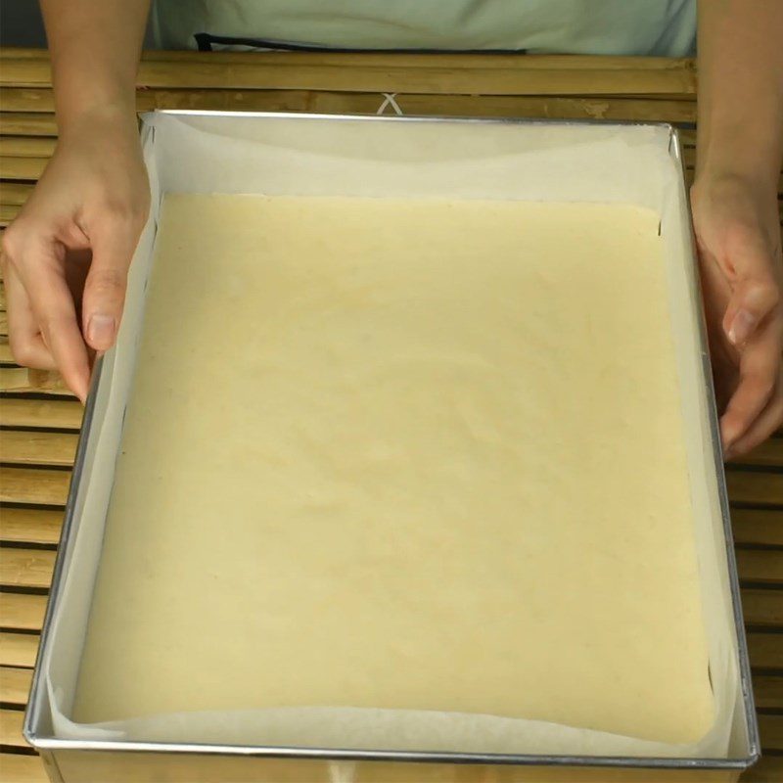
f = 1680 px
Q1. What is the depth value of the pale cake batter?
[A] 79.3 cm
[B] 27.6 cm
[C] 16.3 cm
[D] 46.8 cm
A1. A

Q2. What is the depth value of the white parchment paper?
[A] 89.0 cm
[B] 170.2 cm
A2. A

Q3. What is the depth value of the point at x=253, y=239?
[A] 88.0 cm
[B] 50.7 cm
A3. A

